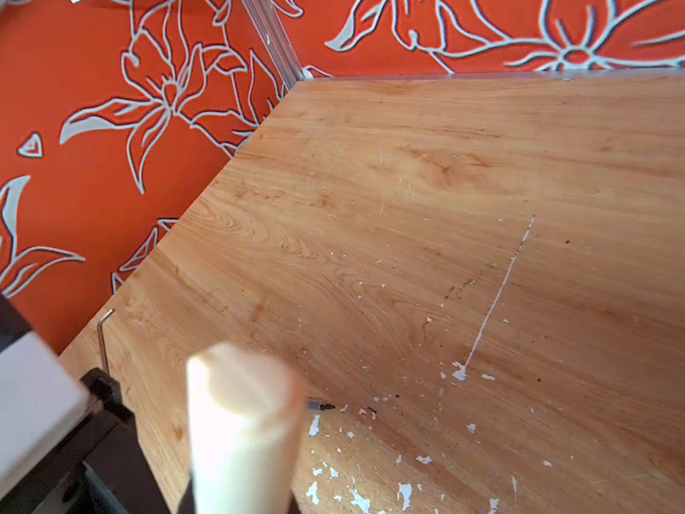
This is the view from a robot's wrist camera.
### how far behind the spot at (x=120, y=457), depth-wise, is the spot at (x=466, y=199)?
0.370 m

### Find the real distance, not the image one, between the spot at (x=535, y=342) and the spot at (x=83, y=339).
0.655 m

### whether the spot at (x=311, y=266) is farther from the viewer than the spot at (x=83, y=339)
no

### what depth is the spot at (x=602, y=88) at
0.531 m

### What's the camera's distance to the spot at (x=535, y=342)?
0.388 m

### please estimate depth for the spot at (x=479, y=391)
0.377 m

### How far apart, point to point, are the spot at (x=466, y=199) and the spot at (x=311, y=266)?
0.190 m

